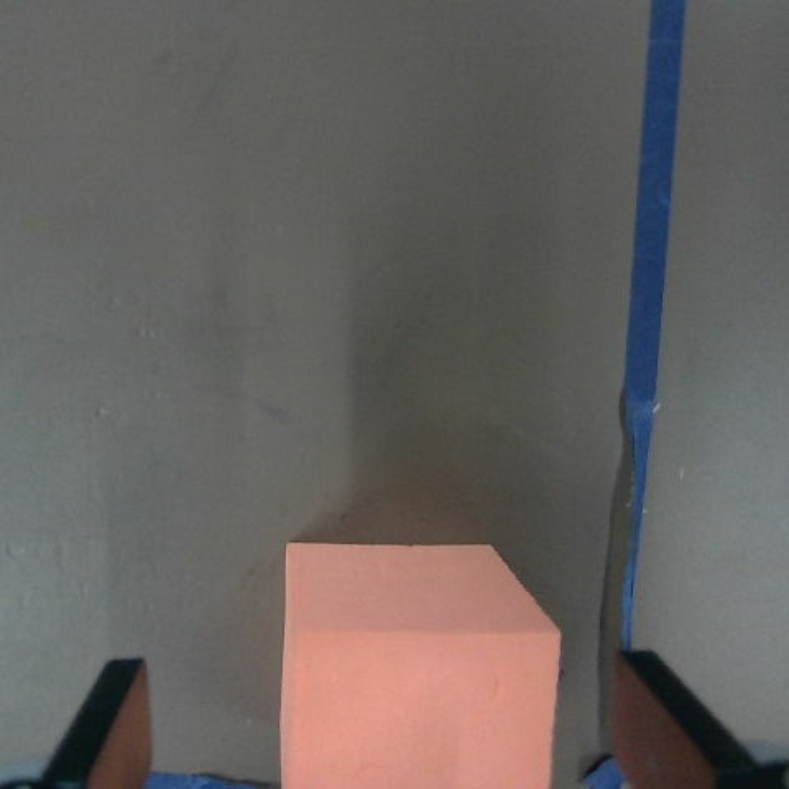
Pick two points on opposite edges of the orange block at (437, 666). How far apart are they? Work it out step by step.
True size ≈ 6.1 cm
Edges: (283, 666), (558, 666)
Size in the image = 558 − 283 = 275 px
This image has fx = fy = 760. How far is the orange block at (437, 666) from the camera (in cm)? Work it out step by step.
Depth = focal length × true size ÷ size in the image = 760 × 6.1 ÷ 275 = 16.9 cm
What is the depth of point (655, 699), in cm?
12.6
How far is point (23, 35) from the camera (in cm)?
20.0
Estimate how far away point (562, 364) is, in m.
0.22
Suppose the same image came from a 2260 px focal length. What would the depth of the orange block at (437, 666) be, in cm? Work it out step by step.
Depth = focal length × true size ÷ size in the image = 2260 × 6.1 ÷ 275 = 50.1 cm
